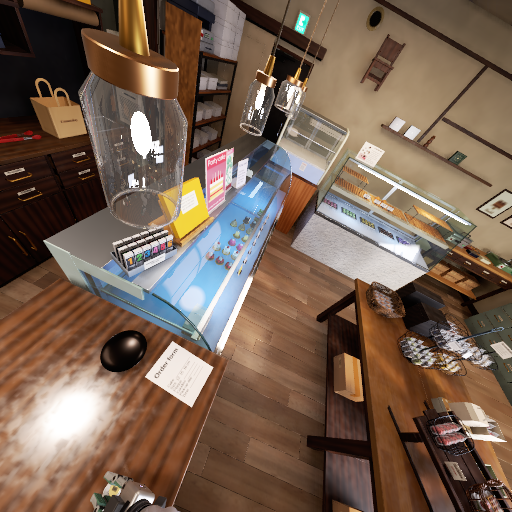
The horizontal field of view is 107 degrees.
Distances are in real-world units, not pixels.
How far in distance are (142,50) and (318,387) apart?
2340 mm

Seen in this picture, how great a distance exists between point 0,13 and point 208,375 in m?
2.286

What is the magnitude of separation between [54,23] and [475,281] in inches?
257.17

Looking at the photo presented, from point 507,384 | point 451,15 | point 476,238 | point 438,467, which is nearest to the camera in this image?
point 438,467

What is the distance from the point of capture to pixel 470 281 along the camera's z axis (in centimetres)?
362.8

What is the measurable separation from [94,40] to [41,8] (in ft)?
6.478

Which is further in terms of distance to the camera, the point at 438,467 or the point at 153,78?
the point at 438,467

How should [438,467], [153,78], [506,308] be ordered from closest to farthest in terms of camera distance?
[153,78], [438,467], [506,308]

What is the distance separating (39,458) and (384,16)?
4.486 meters

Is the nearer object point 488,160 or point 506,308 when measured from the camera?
point 488,160

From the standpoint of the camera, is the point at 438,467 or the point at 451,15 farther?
the point at 451,15

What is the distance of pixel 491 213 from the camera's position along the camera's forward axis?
3215mm

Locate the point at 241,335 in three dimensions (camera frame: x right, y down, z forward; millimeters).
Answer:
(-146, 803, 1894)

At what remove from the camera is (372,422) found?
1.070 m

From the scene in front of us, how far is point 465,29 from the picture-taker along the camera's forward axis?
218.9cm

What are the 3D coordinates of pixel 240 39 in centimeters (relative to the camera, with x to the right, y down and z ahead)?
(-22.2, -309.9, 268.4)

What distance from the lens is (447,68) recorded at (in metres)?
2.403

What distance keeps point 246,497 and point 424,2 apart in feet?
16.468

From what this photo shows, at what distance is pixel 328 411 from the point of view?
60.12 inches

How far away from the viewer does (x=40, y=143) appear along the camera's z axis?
1.316 metres

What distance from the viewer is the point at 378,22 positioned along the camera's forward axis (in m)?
2.329

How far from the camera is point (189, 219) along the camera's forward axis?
87.3 centimetres

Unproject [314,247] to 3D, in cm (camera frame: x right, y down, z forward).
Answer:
(92.3, -13.4, 295.7)
